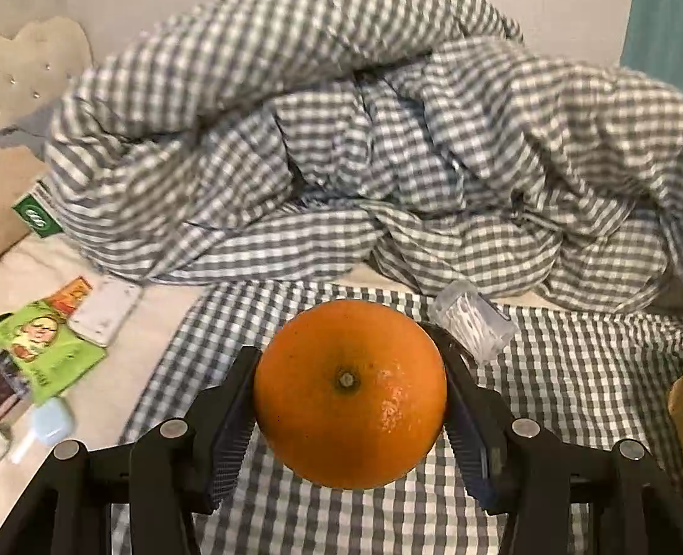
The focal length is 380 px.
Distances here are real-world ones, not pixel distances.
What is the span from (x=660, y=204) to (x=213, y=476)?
0.519 metres

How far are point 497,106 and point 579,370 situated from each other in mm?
323

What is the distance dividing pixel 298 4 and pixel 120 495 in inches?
15.40

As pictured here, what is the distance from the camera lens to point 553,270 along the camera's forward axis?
47.4 centimetres

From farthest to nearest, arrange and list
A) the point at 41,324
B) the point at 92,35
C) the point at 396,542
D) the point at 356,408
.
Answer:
the point at 92,35 → the point at 41,324 → the point at 396,542 → the point at 356,408

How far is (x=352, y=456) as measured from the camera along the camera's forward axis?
0.089m

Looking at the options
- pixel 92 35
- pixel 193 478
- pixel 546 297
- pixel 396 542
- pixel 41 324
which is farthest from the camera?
pixel 92 35

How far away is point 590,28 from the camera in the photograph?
0.862m

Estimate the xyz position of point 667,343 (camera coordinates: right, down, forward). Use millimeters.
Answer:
(463, 102, 394)

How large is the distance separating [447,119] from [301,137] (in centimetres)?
16.7

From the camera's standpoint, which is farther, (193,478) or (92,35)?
(92,35)

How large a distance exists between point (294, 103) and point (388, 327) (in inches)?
14.04

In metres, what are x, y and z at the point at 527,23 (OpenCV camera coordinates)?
(0.591, -0.797, 0.912)

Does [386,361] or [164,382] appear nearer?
[386,361]

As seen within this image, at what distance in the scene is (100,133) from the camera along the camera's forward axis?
0.966ft

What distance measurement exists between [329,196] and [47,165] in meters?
0.353

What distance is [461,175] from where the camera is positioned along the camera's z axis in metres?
0.402

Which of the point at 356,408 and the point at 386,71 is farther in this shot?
the point at 386,71

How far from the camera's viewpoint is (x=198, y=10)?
0.295 metres

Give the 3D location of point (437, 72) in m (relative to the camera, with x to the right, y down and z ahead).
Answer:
(0.113, -0.242, 0.399)

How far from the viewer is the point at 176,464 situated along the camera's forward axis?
6.9cm

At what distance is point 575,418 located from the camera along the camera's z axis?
343 millimetres

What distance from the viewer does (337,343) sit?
3.85 inches
